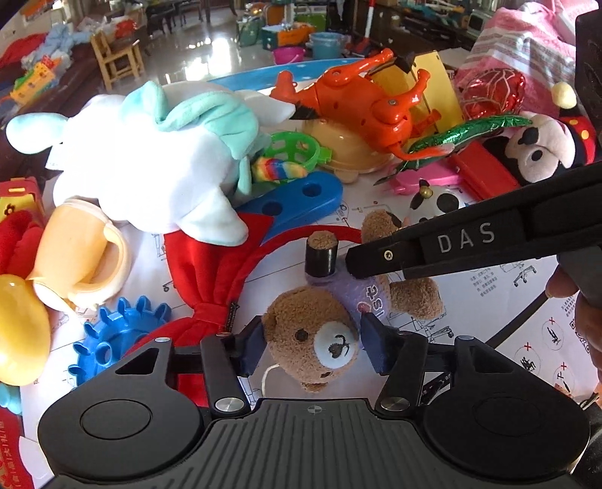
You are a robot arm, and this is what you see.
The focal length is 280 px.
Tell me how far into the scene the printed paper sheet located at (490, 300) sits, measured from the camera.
20.6 cm
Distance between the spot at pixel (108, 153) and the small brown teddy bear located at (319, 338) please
20.1 cm
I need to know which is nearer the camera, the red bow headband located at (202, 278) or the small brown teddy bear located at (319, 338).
the small brown teddy bear
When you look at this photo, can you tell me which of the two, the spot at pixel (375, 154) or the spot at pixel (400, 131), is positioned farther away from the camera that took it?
the spot at pixel (375, 154)
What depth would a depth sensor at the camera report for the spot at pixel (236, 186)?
20.1 cm
